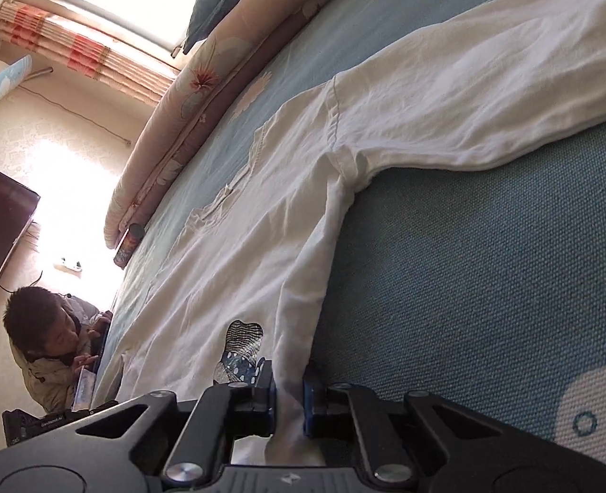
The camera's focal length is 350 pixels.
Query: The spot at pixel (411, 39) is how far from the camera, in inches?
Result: 8.2 in
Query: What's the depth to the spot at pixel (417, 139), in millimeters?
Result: 160 mm
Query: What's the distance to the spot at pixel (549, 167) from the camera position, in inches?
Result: 4.1 in
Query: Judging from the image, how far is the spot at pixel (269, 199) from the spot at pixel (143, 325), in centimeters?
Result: 29.1 cm
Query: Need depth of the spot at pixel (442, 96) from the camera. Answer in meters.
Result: 0.158 m
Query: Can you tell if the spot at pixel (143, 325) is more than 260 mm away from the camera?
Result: yep
